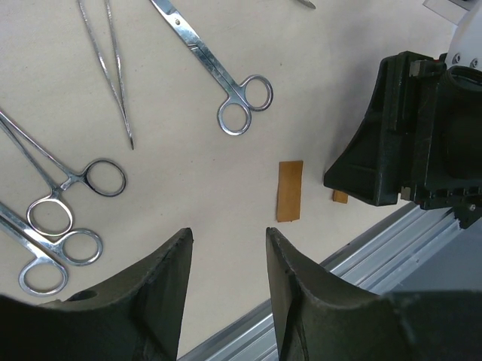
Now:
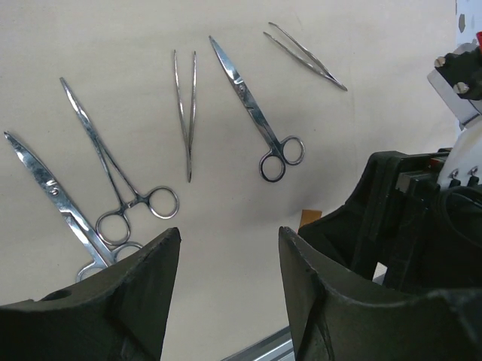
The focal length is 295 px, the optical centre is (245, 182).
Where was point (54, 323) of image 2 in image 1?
on the gripper
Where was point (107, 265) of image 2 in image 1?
[54, 260]
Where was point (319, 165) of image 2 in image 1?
[293, 106]
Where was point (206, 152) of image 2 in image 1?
[147, 109]
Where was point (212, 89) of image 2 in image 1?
[138, 27]
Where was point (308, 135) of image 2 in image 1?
[273, 72]
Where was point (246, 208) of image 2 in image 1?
[211, 170]
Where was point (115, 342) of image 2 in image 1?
on the gripper
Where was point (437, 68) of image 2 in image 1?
out of view
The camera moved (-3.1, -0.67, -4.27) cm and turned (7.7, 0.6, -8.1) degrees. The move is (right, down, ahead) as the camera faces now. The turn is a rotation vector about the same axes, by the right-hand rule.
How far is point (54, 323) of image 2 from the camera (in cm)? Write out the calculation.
Match in image 1: it moves with the camera, so can't triangulate
Estimated depth ≈ 4.8 cm
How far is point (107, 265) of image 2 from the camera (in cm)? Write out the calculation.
Match in image 1: (54, 260)
Lens distortion: small
Without the rotation = (54, 260) rotated by (-7.7, -0.6, 8.1) degrees = (29, 275)
Parallax in x = 29 − 107 = -78 px
Pixels from centre = 29 − 245 = -216 px
Depth = (focal length × move right − pixels from centre × move ahead) / parallax = (295 × (-3.1) − (-216) × (-4.27)) / (-78) = (-914.5 − 922.32) / (-78) = -1836.82 / (-78) = 23.5 cm
